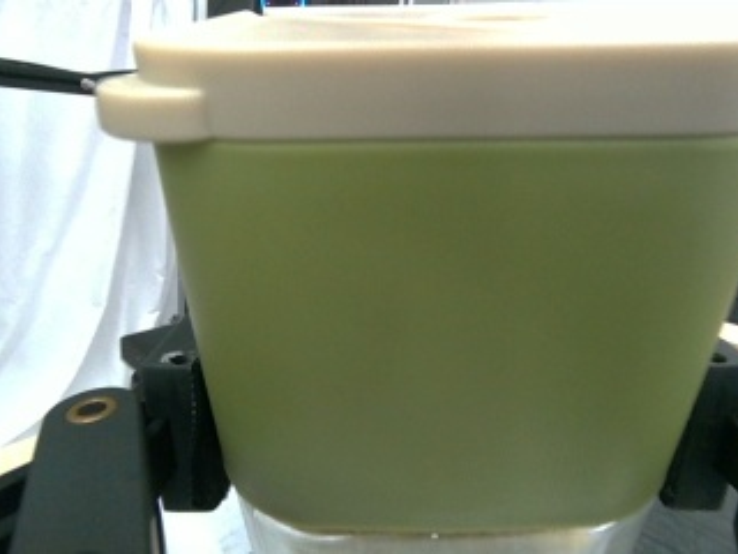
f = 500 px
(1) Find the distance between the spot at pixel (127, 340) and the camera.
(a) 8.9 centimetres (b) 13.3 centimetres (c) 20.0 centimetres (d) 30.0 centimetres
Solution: d
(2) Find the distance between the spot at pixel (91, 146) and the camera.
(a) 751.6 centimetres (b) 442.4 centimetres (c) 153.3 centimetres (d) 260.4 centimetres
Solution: c
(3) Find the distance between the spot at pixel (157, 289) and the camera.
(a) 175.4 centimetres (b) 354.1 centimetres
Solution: a
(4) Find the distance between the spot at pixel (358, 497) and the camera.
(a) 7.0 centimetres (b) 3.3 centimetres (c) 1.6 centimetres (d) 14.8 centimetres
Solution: a
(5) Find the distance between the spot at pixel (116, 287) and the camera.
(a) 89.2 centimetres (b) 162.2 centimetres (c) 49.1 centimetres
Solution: b
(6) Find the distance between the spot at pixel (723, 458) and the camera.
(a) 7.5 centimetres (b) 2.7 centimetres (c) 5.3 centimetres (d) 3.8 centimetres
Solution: a
